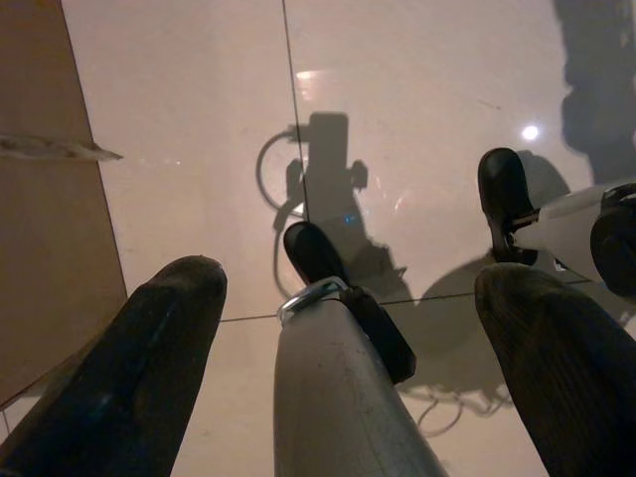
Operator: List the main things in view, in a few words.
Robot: Dark gripper fingers, grey legs with black casters, brown cardboard-like panel, tiled floor, shadows
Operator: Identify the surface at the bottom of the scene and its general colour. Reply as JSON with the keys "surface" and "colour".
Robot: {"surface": "glossy tiled floor", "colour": "cream"}
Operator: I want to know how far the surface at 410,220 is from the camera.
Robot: 62.1 centimetres
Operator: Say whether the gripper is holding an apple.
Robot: No, there is no apple.
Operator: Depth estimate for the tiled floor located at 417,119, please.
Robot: 59.3 centimetres
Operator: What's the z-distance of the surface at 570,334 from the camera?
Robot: 6.8 centimetres
